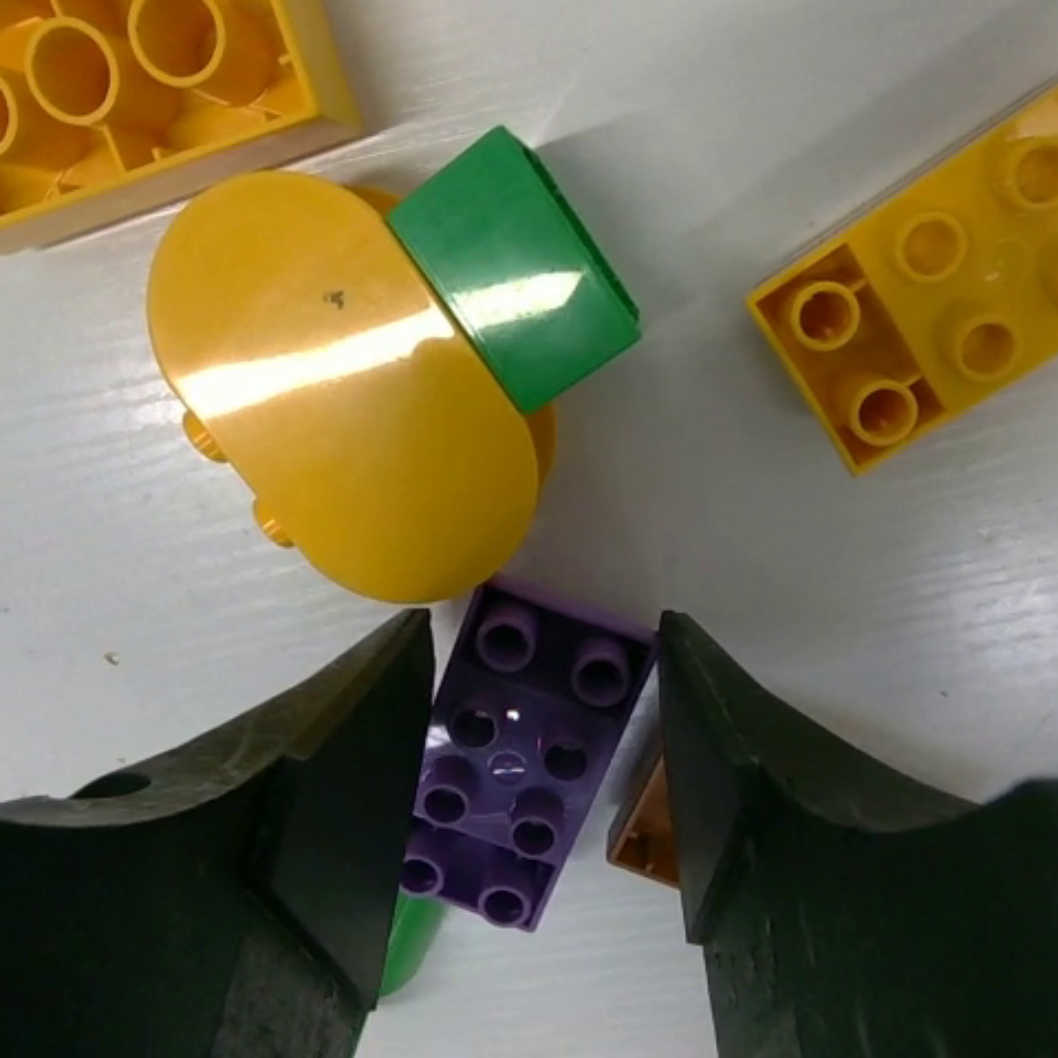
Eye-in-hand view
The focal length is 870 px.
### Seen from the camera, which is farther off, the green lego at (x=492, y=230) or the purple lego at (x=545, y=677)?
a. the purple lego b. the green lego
a.

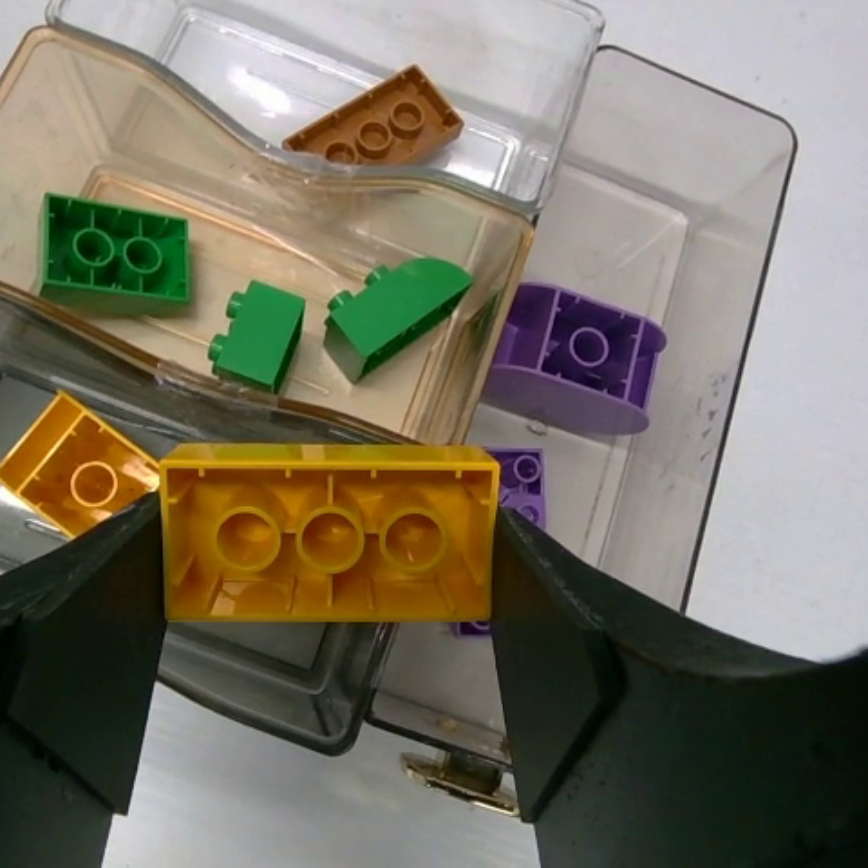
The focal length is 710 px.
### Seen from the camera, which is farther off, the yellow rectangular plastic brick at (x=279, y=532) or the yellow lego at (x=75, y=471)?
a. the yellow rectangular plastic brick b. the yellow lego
b.

